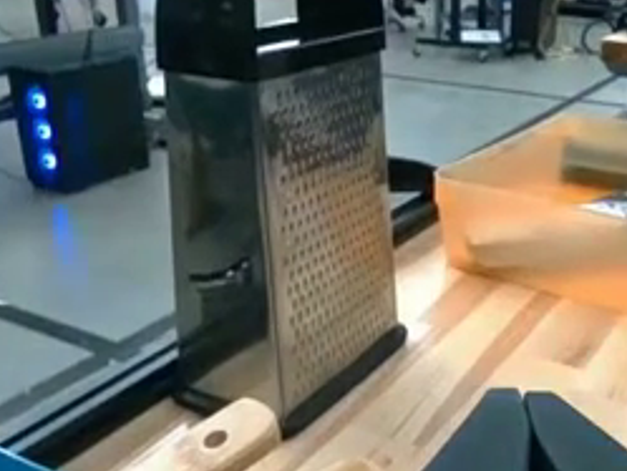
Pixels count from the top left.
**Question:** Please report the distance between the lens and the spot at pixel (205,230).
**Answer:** 0.401 metres.

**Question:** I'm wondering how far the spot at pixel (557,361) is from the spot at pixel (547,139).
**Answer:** 0.326 metres.

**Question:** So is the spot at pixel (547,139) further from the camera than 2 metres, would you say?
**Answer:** No.

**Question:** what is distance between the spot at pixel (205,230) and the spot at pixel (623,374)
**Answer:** 0.240 metres.

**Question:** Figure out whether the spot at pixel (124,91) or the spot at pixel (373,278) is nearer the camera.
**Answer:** The spot at pixel (373,278).

